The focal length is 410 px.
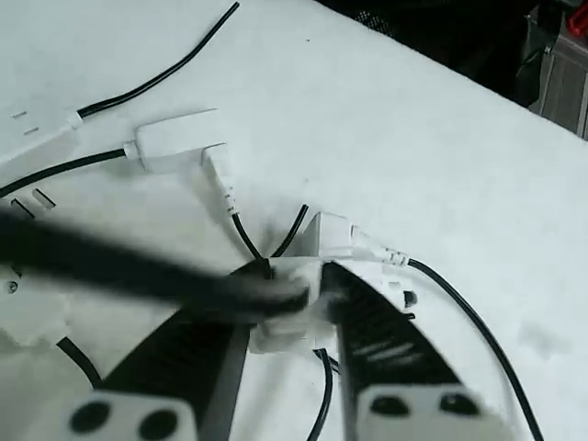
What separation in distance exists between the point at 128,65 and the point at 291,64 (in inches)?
4.24

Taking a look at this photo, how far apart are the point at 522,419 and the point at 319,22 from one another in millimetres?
296

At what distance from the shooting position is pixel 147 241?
0.23 m

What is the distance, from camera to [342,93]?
11.57 inches

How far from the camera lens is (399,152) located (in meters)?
0.29

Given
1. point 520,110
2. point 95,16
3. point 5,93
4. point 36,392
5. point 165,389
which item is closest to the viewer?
point 165,389

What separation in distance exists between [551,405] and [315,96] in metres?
0.24

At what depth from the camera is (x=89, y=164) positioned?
0.777 feet

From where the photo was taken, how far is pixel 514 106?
1.069 feet

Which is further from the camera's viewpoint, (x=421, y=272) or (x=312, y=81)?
(x=312, y=81)

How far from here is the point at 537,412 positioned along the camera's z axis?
239mm

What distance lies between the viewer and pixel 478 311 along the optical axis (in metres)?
0.25

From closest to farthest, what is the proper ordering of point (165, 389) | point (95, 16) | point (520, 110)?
point (165, 389)
point (95, 16)
point (520, 110)

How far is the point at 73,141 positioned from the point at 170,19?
0.11 meters

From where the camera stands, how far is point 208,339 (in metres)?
0.10

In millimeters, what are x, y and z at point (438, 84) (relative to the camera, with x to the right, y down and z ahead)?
(103, -104, 317)

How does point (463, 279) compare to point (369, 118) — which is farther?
point (369, 118)

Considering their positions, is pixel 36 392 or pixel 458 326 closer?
pixel 36 392

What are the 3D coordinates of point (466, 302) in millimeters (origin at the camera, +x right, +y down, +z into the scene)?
(99, 50, 253)

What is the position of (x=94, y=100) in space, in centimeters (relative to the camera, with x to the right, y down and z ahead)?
(-12.6, -7.3, 25.1)

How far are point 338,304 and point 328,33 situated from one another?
0.26m

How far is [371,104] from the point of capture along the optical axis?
0.30 metres

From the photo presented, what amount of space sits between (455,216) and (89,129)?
0.769 feet
